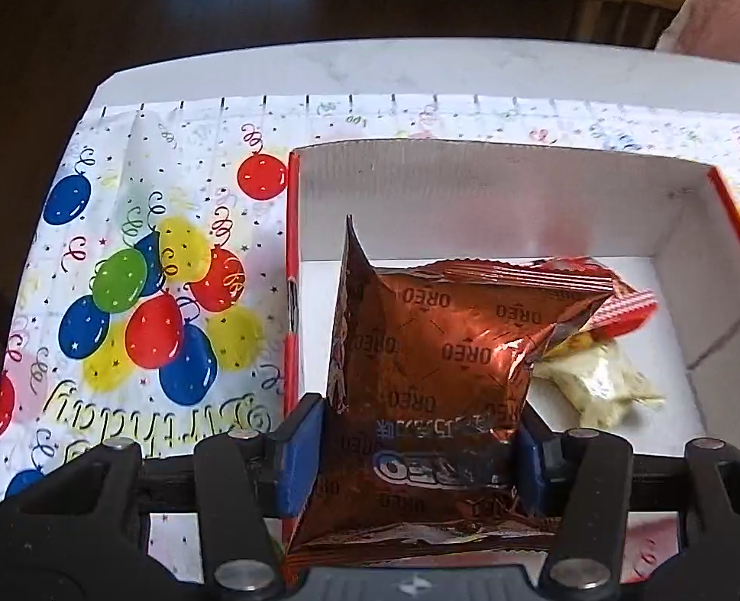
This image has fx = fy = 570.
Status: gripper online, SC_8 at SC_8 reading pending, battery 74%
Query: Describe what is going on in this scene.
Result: A gripper with blue pads is holding a shiny wrapped snack at an open box with a white inside and red edges. Other wrapped items lie in the box, which sits on a white cloth printed with colourful balloons and streamers.
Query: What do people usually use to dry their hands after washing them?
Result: A towel
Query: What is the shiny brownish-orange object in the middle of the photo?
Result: It is a sealed Oreo snack packet.
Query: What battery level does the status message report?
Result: 74%
Query: Determine whether the copper Oreo packet at x=443, y=350 is located at a distance greater than 6 cm from the camera.
Result: Yes.
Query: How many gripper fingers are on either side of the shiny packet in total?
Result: There are two gripper fingers, one on each side.
